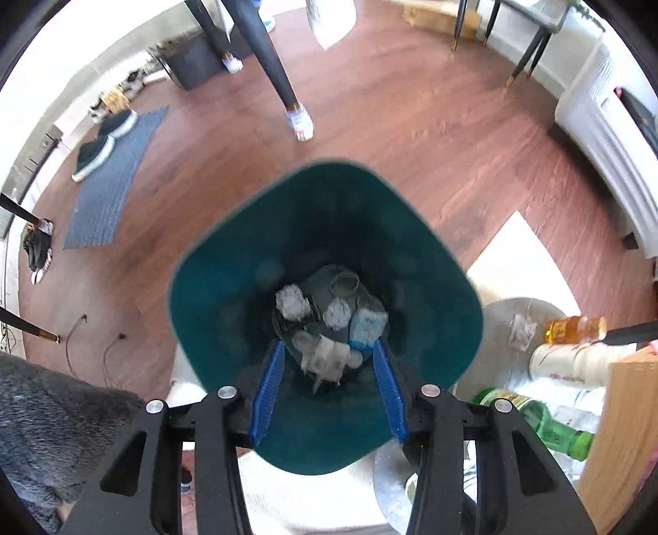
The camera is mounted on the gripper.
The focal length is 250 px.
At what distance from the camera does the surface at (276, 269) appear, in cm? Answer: About 35.2 cm.
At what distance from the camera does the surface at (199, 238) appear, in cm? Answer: About 50.7 cm.
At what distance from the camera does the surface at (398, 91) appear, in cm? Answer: About 59.2 cm.
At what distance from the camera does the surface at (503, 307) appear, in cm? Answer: About 31.9 cm.
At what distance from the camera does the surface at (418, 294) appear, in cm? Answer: About 28.3 cm.
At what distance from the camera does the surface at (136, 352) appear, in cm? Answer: About 45.5 cm.
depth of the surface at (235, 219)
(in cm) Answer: About 20.5 cm.
